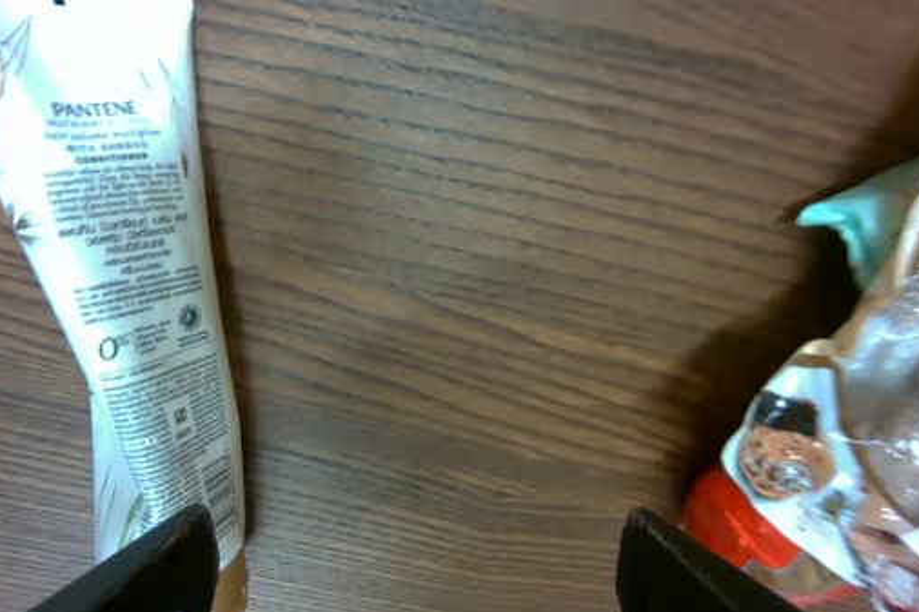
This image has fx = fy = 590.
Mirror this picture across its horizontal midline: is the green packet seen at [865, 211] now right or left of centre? Right
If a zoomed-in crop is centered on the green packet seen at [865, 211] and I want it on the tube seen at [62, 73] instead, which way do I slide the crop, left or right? Left
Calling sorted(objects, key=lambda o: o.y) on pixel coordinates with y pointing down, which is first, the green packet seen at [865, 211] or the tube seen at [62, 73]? The tube
